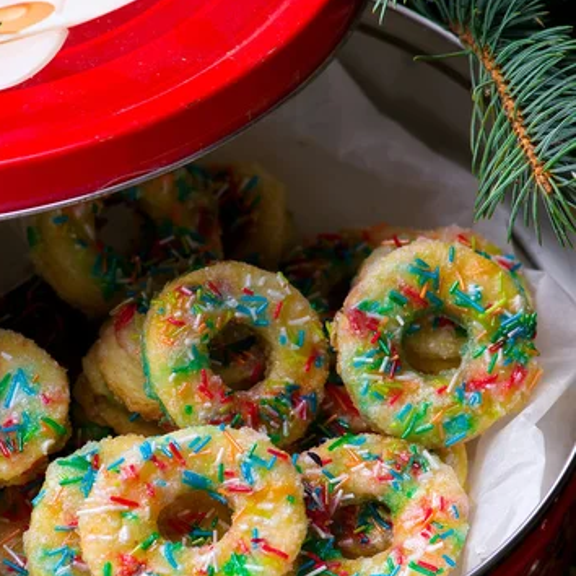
Query: Work out how far the glazed cookie near (192, 563) is from the camera's viewpoint. Give it in cm. Digits only.
Result: 48.8
Query: Measure how far the spot at pixel (378, 332) and the glazed cookie near (192, 563) are from each other. Give it in cm. Digits only.
Result: 9.1
Query: What's the 3D distance the spot at pixel (184, 85) to the spot at pixel (202, 514), in cm? Digits only.
Result: 12.5
Query: How far into the scene is the spot at pixel (378, 332), counting from the camera, in cm? Digits only.
Result: 52.8
